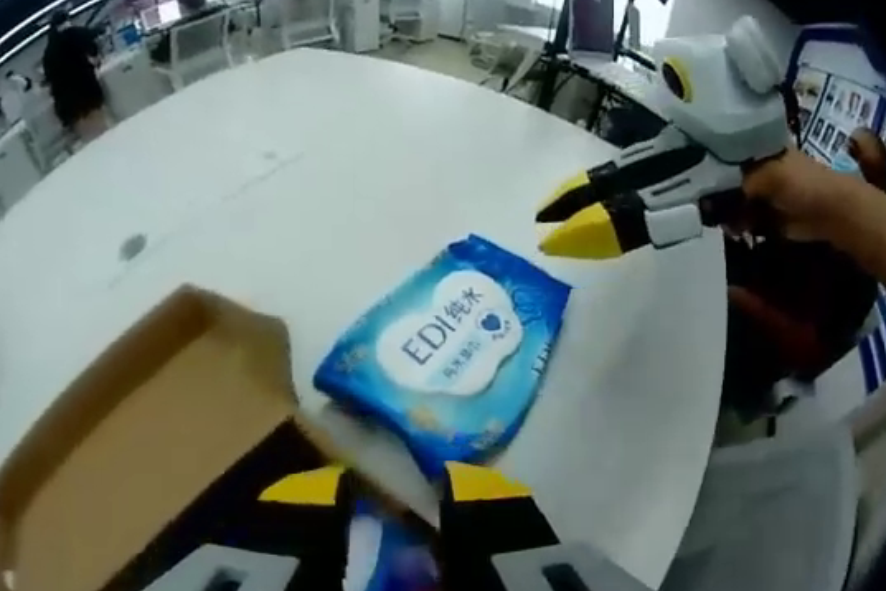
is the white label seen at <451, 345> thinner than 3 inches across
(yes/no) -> yes
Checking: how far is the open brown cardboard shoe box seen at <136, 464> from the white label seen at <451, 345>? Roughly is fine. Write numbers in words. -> nine inches
